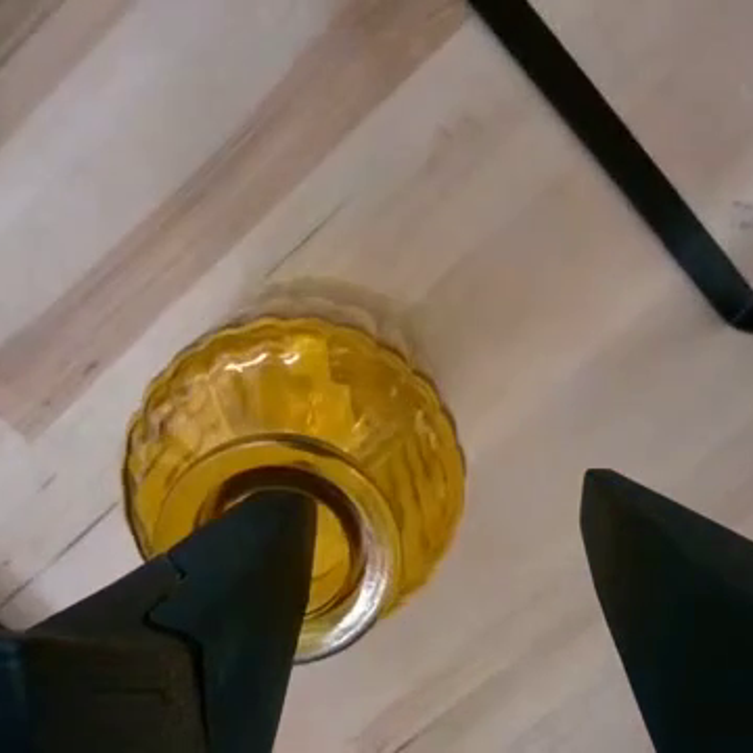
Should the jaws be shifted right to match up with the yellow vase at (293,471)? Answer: No.
